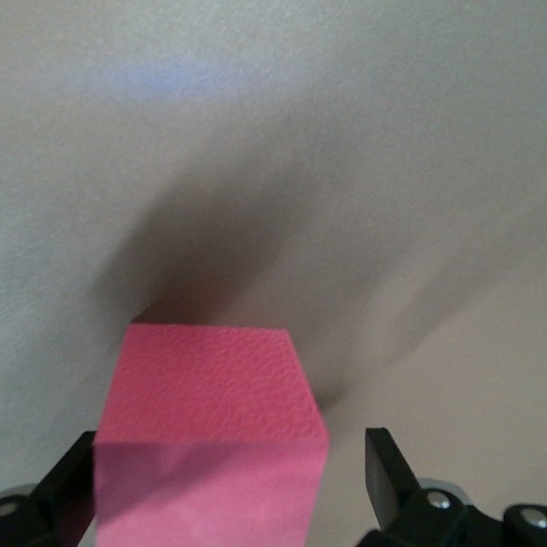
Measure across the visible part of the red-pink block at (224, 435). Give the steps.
True size ≈ 5.7 cm
Opposite edges: (96, 435), (326, 435)
Size in pixels = 326 - 96 = 230 px
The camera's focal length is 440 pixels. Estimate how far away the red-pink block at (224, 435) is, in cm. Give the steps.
Depth = focal length * true size / size in pixels = 440 * 5.7 / 230 = 10.9 cm
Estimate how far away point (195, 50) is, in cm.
12.5
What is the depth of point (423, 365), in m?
0.185
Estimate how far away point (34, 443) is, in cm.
17.1
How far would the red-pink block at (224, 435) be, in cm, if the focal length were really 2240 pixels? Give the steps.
Depth = focal length * true size / size in pixels = 2240 * 5.7 / 230 = 55.5 cm
